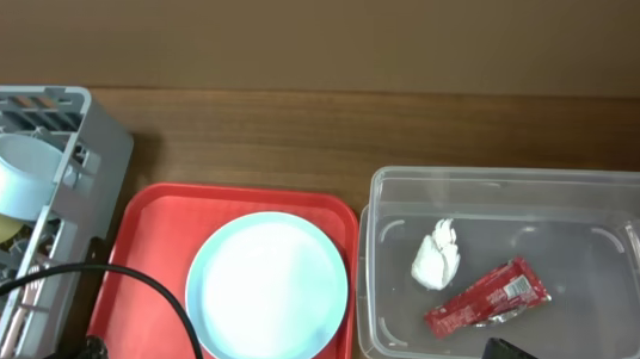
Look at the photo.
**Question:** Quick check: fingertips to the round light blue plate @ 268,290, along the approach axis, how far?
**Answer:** 30.5 cm

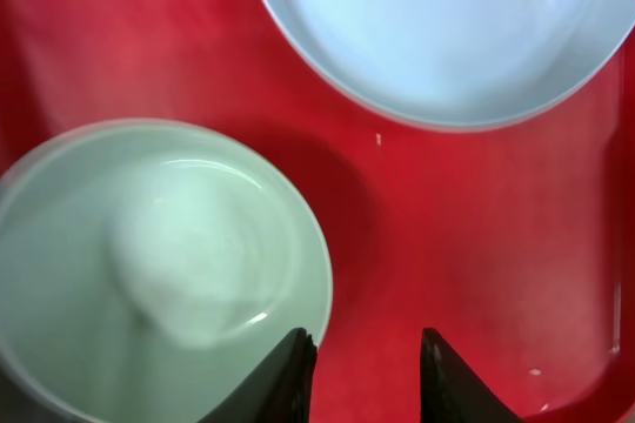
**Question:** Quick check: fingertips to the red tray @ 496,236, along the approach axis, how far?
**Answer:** 10.7 cm

